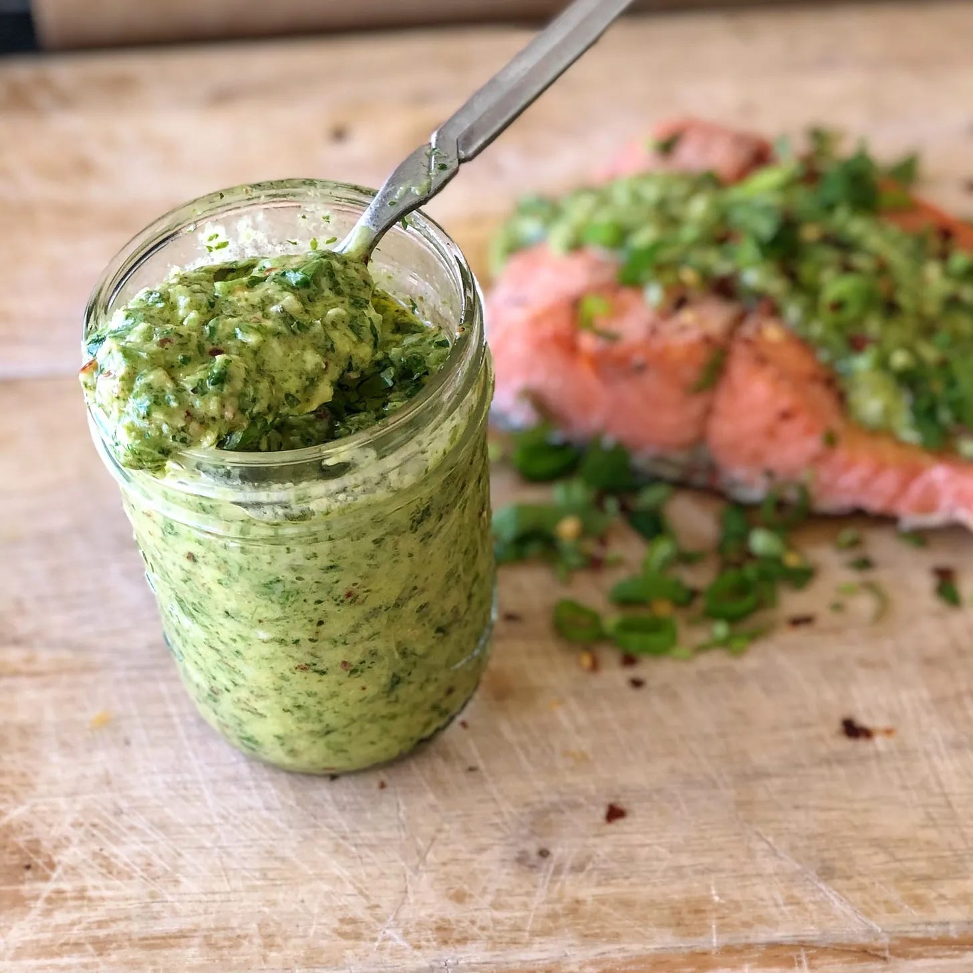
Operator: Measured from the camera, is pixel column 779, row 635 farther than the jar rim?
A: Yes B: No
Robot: A: Yes
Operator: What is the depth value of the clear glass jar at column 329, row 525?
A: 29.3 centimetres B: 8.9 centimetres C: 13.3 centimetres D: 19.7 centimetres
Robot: A: 29.3 centimetres
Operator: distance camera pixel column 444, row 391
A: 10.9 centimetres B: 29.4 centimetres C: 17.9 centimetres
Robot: B: 29.4 centimetres
